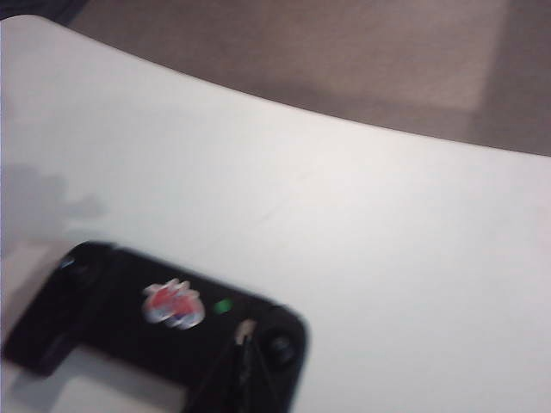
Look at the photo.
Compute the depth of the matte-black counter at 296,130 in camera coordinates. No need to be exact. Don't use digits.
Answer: Matte-black counter not found
Camera distance of the point at 278,180? No need to be exact. Don't use digits.
Answer: Three hundred seventy-eight millimetres
The white table at 362,215 is how far from the camera? No need to be exact. Don't use digits.
Answer: Three hundred sixty millimetres
depth check: the point at 277,70 vs the point at 97,127, which is farther
Answer: The point at 277,70
